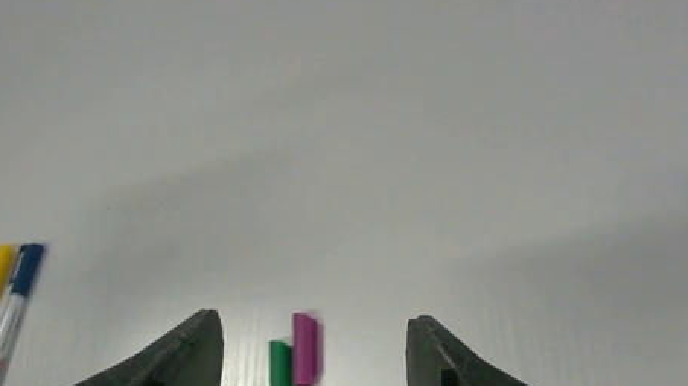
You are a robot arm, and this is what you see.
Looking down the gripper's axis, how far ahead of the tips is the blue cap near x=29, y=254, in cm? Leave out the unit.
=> 19.0
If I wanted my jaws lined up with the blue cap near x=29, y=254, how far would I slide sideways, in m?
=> left by 0.219
